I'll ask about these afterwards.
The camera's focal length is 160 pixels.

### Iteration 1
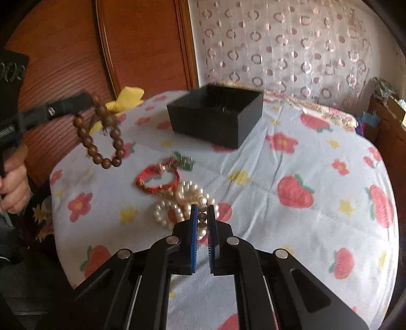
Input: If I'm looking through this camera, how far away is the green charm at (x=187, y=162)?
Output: 20.8 centimeters

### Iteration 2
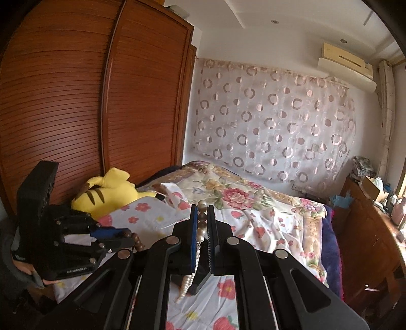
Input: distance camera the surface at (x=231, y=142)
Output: 213.4 centimeters
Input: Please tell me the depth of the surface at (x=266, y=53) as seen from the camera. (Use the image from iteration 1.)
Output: 139.1 centimeters

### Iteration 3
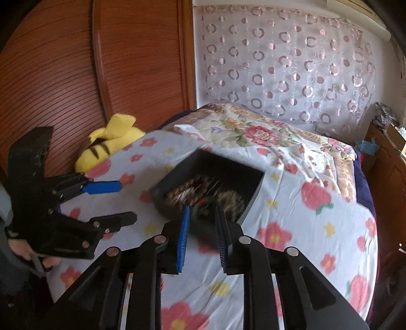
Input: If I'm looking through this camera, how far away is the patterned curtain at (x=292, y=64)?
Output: 124.8 centimeters
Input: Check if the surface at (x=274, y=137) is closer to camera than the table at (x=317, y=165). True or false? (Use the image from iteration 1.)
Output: false
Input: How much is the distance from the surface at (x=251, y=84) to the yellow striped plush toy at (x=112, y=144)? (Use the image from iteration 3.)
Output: 178.4 centimeters
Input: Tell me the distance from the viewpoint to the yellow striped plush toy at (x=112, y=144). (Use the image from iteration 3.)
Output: 61.8 centimeters
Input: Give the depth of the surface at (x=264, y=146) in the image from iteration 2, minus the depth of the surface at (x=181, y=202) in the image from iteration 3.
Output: 169.1 centimeters
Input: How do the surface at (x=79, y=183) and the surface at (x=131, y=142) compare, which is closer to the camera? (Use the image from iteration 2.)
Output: the surface at (x=79, y=183)
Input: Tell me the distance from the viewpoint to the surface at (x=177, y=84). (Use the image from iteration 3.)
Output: 110.4 centimeters
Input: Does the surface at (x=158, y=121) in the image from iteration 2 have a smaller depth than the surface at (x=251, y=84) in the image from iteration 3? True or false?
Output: true
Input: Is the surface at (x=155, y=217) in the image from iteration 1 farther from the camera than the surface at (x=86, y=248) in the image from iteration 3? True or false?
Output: true
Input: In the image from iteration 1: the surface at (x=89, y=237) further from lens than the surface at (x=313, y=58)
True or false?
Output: false
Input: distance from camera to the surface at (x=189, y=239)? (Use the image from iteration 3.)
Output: 21.0 centimeters
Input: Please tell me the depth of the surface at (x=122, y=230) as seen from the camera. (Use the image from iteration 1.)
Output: 15.0 centimeters
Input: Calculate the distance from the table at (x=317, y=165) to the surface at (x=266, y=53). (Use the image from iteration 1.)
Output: 197.7 centimeters
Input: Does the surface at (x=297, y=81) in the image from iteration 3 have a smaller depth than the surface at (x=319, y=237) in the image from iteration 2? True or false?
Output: false
